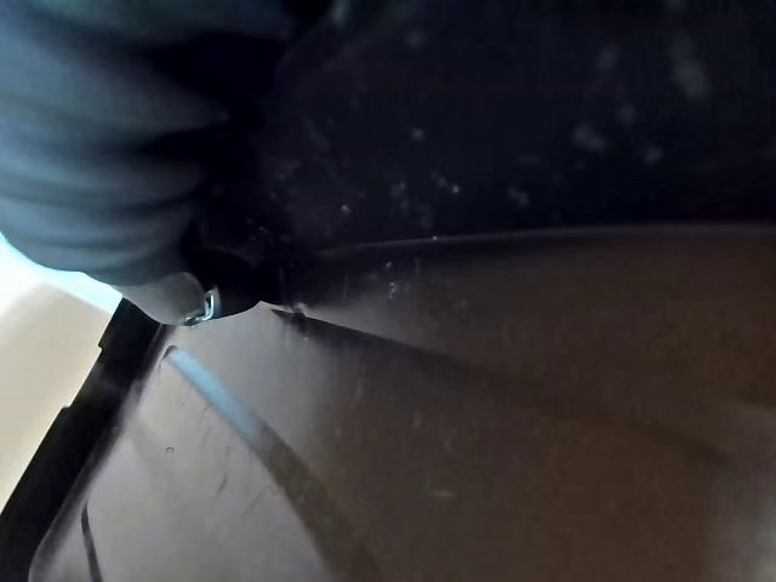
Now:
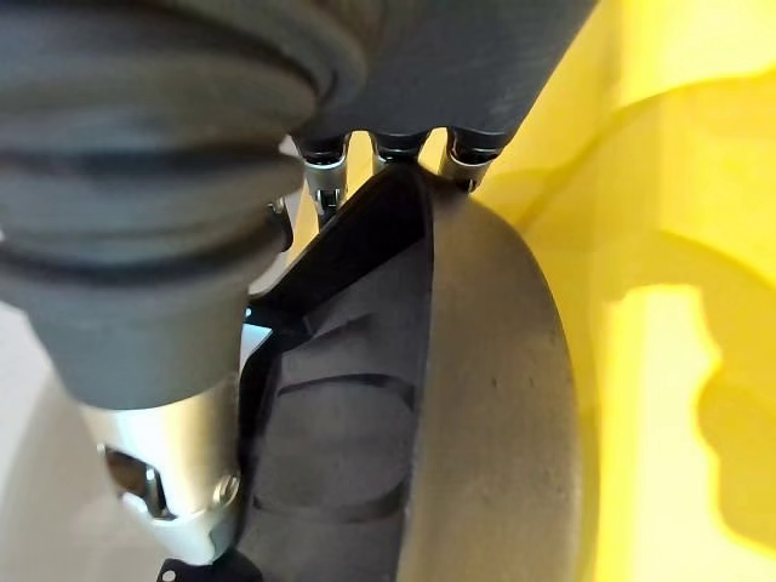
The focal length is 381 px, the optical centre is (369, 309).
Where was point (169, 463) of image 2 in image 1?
moved
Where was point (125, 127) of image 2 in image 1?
moved
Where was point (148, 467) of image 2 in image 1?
moved
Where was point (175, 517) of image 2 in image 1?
moved
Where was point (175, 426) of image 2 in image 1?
moved
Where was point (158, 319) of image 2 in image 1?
moved
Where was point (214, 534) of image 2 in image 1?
moved
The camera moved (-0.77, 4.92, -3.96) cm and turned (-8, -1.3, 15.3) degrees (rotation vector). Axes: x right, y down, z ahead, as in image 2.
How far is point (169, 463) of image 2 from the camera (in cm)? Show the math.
Match in image 1: it moved, so can't triangulate
Depth by eye ≈ 7.9 cm
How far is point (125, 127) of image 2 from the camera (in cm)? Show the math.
Match in image 1: it moved, so can't triangulate
Depth by eye ≈ 4.3 cm
